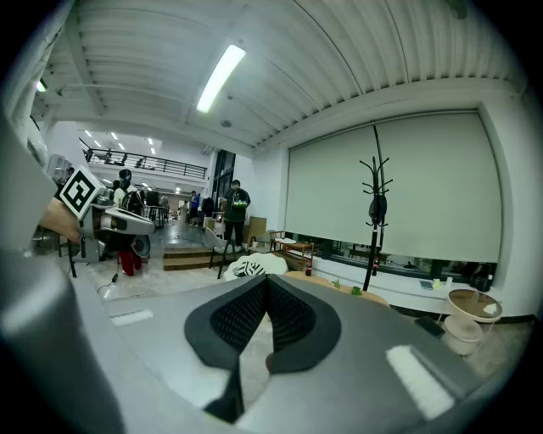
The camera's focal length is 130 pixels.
Query: Between pixel (268, 240) and pixel (330, 110), which is further from where the shot was taken? Reply in plain English.
Result: Pixel (268, 240), by depth.
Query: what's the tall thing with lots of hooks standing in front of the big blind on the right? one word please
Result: rack
Query: I'd like the distance from the camera to pixel (211, 134). Use meters. Reply in plain English.
Result: I'd say 2.59 m.
Query: Is the worktop at (365, 292) more distant from the camera than 2 m?
Result: nope
Query: Can you tell if pixel (248, 97) is more than 2.5 m away from the camera?
Result: nope
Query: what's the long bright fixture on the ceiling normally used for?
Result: it's used to light up the room.
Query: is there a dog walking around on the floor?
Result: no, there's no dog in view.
